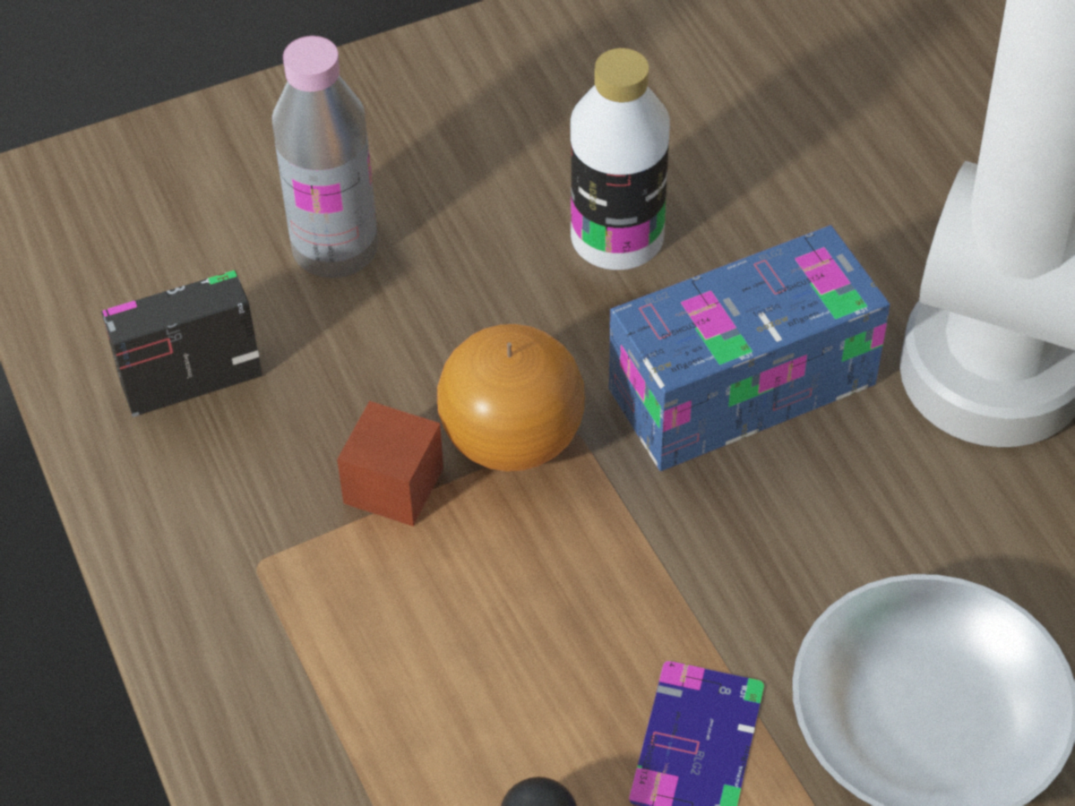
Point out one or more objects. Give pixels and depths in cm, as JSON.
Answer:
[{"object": "card", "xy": [697, 738], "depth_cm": 115.6}, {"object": "block", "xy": [391, 463], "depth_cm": 121.1}]

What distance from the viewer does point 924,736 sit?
1152 mm

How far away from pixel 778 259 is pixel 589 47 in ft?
0.908

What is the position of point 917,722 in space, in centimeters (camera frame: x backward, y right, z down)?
(-115.7, 19.7, 16.5)

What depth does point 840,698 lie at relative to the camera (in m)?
1.162

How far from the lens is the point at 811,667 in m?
1.155

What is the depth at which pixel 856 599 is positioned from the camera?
3.848 ft

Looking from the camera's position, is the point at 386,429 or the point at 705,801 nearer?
the point at 705,801

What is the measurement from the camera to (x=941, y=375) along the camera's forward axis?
1.253 meters

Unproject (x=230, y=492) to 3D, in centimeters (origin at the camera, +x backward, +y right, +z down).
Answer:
(-125.4, -17.2, 5.0)

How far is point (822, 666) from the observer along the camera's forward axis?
116.2 cm

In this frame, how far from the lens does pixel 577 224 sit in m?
1.337

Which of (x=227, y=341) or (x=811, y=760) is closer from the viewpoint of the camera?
(x=811, y=760)

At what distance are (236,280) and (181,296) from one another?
32mm

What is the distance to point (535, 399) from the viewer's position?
3.954 ft

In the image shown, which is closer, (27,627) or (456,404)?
(456,404)

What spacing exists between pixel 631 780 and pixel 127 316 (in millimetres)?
379

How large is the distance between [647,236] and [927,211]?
180 millimetres
